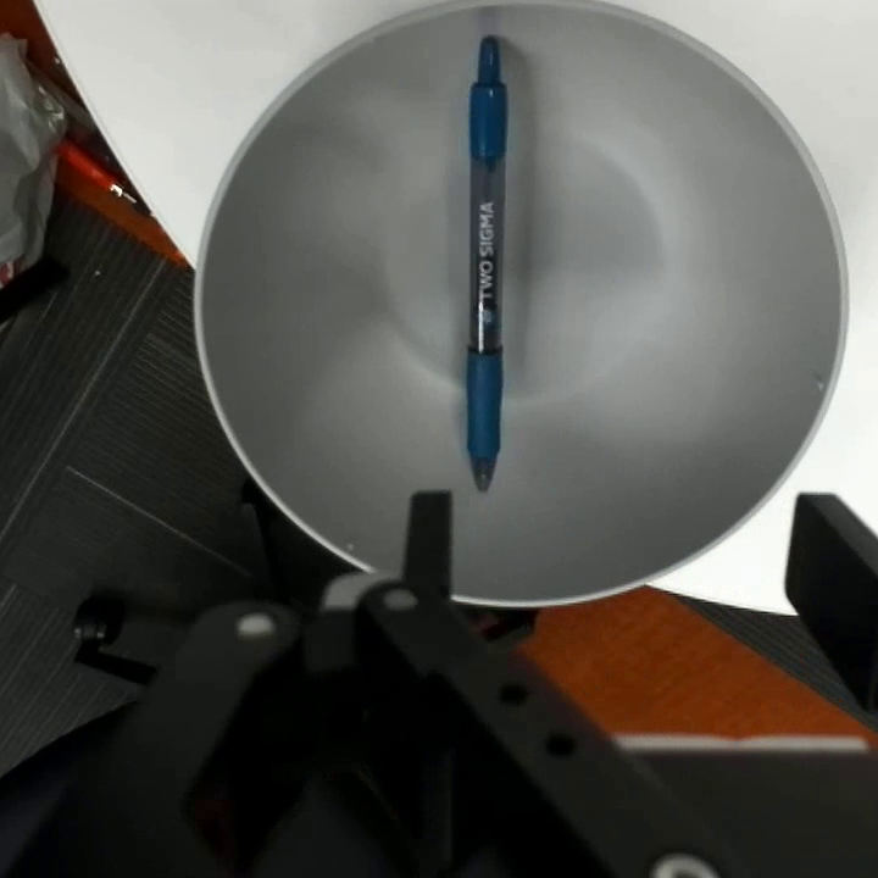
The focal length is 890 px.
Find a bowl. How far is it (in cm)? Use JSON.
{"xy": [748, 304], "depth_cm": 26.2}
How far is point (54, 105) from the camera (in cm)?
96.6
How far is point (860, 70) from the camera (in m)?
0.266
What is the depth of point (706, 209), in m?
0.269
